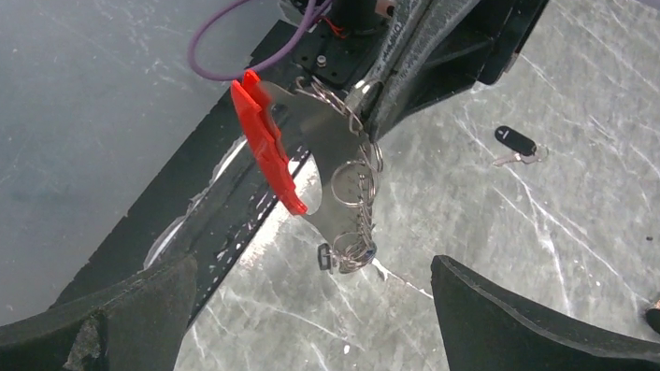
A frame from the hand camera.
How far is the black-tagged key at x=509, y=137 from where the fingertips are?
I estimate 39.1 cm.
